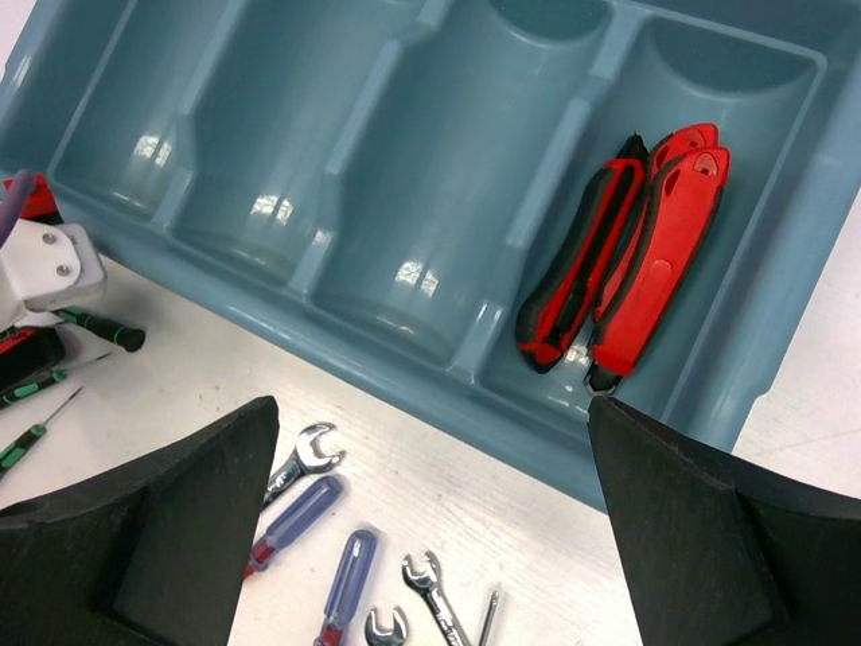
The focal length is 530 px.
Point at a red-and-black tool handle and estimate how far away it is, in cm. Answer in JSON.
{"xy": [552, 316], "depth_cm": 32.0}
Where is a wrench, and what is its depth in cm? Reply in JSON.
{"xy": [306, 460], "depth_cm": 38.0}
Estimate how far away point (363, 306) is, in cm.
36.5
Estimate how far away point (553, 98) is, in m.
0.361
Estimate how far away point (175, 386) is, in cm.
41.3
